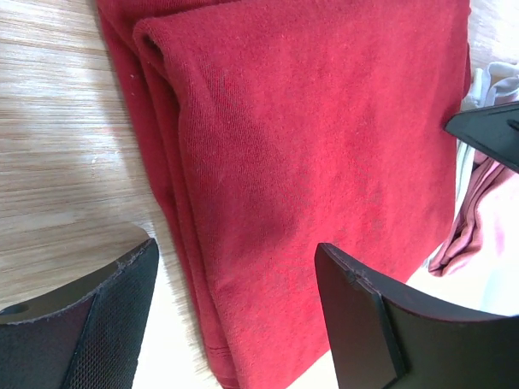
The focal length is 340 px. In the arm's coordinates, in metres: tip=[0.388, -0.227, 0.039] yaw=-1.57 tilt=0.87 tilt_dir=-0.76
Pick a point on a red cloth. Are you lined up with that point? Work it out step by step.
Red cloth: pixel (288, 117)
Going straight down, the gripper lands at: (238, 248)
Gap right in the image: about 0.020 m
Gap up in the image: about 0.056 m
Image right, in the arm's axes = (cos(yaw), sin(yaw)) = (cos(-1.57), sin(-1.57)) = (0.001, -1.000)
Image up, in the arm's axes = (-sin(yaw), cos(yaw)) = (1.000, 0.001)
Move = gap right * image right + gap up * image up = 0.020 * (0.001, -1.000) + 0.056 * (1.000, 0.001) = (0.056, -0.020) m
Target = tip + move = (0.388, -0.227) + (0.056, -0.020) = (0.444, -0.247) m
Length of the move = sqrt(0.056^2 + (-0.020)^2) = 0.059 m
Lined up (within 0.02 m)? 0.059 >= 0.02, so no
